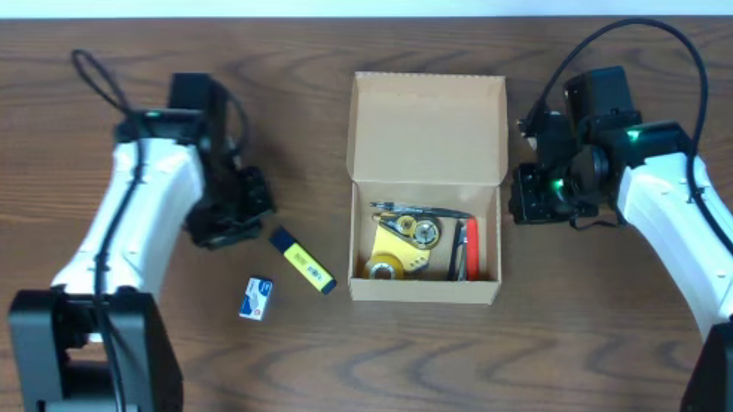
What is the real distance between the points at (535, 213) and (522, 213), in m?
0.016
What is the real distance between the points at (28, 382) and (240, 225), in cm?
34.0
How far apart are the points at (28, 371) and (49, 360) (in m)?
0.017
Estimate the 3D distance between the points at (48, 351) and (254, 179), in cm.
37.0
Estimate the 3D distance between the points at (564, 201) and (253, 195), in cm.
34.7
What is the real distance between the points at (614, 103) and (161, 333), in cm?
46.0
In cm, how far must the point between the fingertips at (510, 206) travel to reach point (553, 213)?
10.3
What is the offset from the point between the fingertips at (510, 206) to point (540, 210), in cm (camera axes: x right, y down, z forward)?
1.6, 1.4, -10.3
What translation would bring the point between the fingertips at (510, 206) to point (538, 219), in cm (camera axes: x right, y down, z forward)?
1.5, 2.4, -10.3
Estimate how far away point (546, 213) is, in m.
0.755
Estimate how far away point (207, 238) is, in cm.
77.1
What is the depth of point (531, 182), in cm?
75.1
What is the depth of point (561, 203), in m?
0.732
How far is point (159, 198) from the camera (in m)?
0.538
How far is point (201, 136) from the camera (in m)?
0.606
